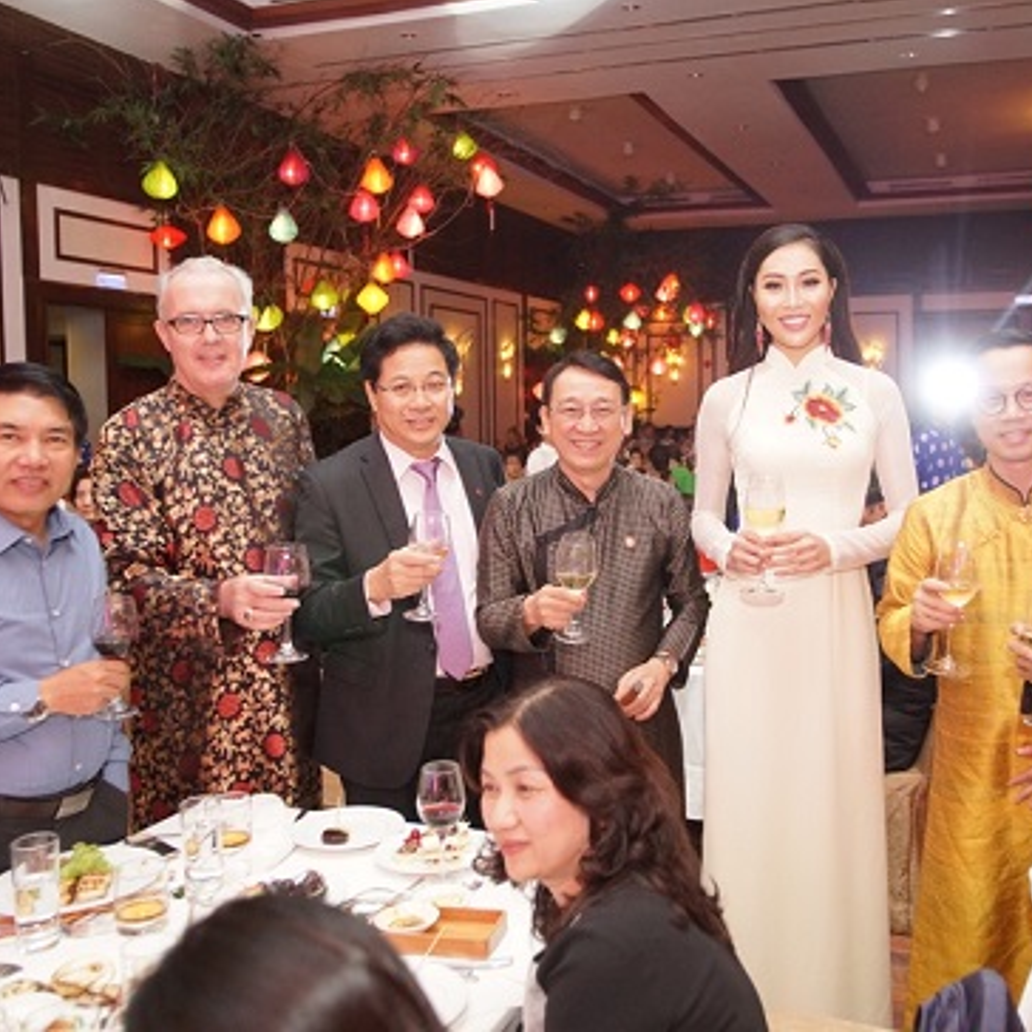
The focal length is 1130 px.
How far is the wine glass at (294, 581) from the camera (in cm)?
181.0
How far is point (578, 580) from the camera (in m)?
1.905
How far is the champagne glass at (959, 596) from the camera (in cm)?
169.0
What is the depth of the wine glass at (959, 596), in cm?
169.0
